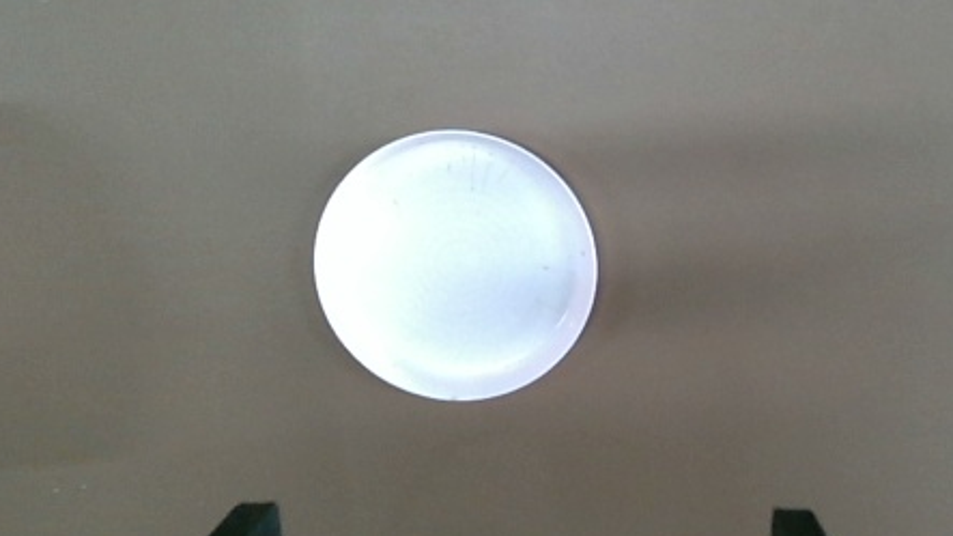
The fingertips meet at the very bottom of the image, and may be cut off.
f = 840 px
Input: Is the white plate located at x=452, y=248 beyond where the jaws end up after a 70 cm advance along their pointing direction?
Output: no
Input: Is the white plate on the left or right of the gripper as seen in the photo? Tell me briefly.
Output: Easy: left.
